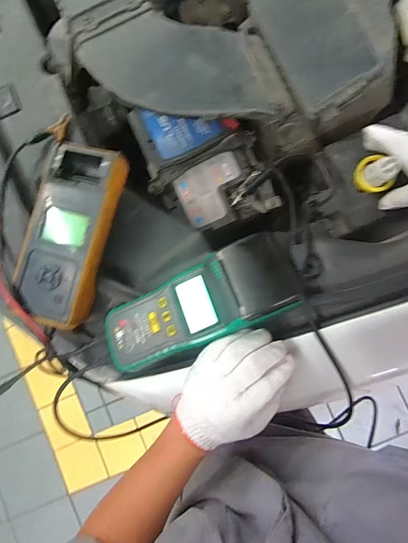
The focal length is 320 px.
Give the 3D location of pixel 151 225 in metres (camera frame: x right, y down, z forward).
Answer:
(-0.081, -0.070, 0.483)

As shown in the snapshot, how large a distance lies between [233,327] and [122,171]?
0.876ft

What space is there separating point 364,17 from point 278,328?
477 mm

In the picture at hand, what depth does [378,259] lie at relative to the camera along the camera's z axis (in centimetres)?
37.7

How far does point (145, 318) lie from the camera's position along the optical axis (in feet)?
1.256

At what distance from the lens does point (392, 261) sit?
374mm

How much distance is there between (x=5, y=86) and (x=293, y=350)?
0.597 m

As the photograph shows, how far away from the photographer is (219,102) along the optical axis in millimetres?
458

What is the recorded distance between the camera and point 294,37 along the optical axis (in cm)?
46.6

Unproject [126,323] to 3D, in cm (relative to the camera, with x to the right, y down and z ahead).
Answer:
(-9.5, 6.4, 38.8)

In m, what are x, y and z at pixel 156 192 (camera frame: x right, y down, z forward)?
(-0.087, -0.144, 0.575)

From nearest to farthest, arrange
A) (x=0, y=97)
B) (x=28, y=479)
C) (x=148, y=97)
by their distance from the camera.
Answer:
(x=148, y=97)
(x=0, y=97)
(x=28, y=479)

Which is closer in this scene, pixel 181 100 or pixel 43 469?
pixel 181 100

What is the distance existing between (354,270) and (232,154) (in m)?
0.295

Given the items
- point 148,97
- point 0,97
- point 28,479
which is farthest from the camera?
point 28,479

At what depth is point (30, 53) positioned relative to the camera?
523mm

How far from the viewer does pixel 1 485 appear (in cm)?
159.5

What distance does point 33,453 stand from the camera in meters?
1.696

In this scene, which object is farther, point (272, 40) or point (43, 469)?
point (43, 469)

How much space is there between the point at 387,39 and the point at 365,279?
364 millimetres

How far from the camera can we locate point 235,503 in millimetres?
350

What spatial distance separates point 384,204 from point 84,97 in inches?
23.24

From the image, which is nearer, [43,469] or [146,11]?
[146,11]
